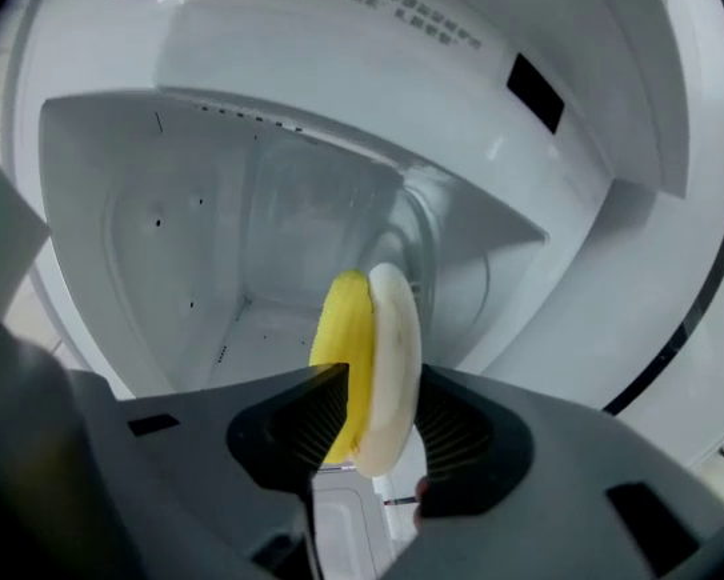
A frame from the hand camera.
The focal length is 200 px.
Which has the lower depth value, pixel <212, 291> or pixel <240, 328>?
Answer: pixel <212, 291>
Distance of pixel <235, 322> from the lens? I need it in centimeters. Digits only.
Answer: 32.5
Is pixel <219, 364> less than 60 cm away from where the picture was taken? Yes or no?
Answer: yes
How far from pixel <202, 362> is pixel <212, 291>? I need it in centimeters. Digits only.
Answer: 10.1
